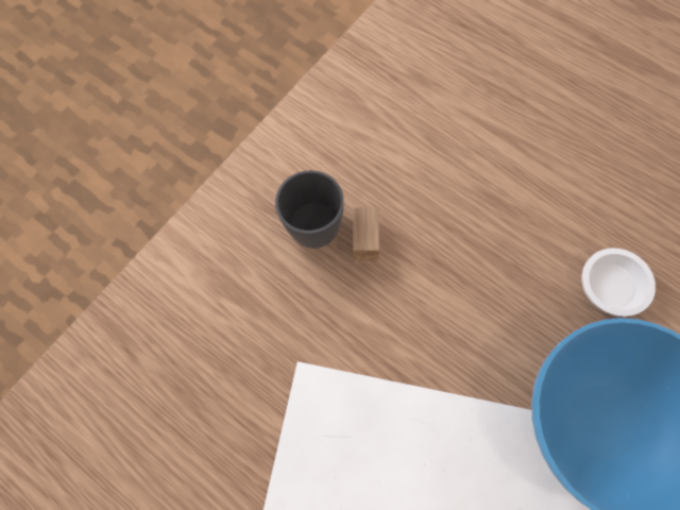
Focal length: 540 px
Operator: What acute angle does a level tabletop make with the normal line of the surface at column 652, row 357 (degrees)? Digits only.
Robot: 29
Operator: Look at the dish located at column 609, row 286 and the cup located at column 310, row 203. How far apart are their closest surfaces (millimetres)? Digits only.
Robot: 198
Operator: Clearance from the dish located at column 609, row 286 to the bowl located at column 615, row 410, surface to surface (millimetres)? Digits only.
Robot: 28
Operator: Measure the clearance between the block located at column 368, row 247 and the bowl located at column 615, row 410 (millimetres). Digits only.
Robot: 146
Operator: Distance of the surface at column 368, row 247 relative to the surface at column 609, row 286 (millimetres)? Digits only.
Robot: 199
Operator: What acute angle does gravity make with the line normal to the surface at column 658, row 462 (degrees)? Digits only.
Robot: 41
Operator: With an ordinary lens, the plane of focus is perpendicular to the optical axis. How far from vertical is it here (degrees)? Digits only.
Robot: 71
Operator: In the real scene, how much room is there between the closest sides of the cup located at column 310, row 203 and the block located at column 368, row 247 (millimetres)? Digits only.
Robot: 8
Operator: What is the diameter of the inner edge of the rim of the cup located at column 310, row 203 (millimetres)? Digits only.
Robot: 50
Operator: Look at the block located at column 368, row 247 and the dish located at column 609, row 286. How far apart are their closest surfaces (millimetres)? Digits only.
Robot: 163
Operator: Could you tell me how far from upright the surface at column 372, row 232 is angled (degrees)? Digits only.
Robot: 90
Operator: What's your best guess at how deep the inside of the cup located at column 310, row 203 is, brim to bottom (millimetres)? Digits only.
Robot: 47
